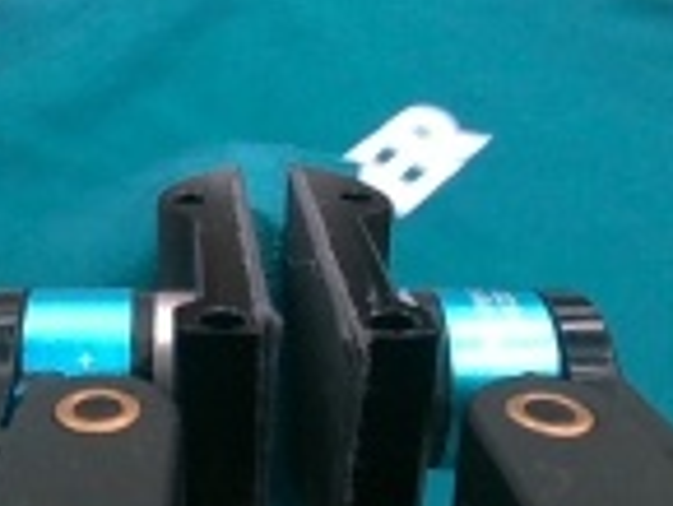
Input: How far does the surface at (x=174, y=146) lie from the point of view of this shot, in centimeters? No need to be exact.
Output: around 27 cm
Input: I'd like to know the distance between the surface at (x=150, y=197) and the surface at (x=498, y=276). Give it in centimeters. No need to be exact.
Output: around 9 cm
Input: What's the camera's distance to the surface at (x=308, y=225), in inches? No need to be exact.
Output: around 4 in
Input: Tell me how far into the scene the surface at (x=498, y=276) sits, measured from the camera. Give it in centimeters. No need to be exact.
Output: around 26 cm
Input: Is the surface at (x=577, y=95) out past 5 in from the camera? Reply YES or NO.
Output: YES
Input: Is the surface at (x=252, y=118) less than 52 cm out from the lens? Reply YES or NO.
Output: YES
